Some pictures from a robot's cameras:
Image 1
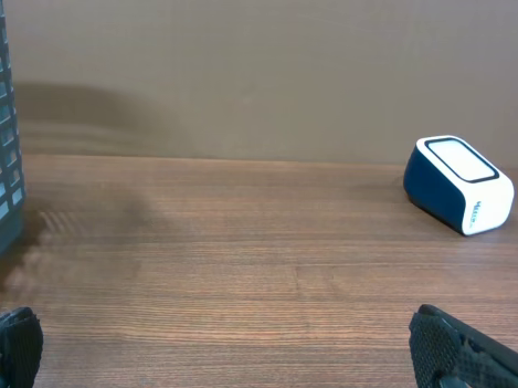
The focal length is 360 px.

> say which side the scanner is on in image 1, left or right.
right
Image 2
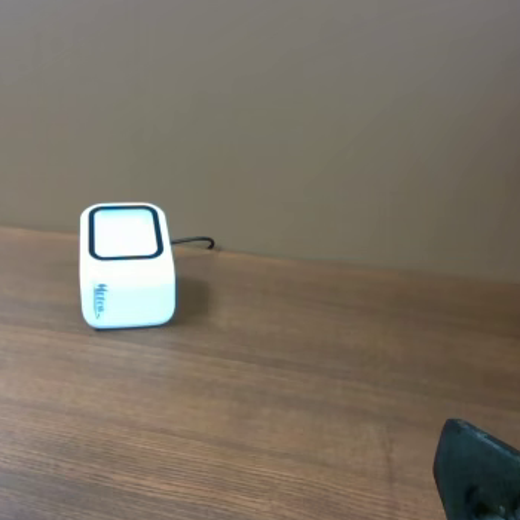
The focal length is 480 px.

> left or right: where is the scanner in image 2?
left
